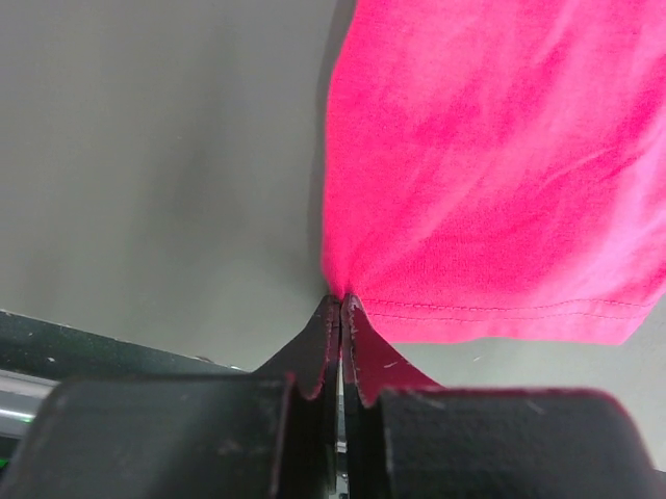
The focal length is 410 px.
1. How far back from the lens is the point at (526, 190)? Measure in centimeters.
14.6
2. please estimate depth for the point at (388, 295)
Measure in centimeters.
15.1
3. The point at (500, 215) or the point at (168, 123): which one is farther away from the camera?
point at (500, 215)
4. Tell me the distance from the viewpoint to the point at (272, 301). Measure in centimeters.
14.8
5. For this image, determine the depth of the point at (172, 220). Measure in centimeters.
13.2
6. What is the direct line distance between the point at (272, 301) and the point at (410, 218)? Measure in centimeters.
5.8
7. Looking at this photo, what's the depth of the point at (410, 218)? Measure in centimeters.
14.1
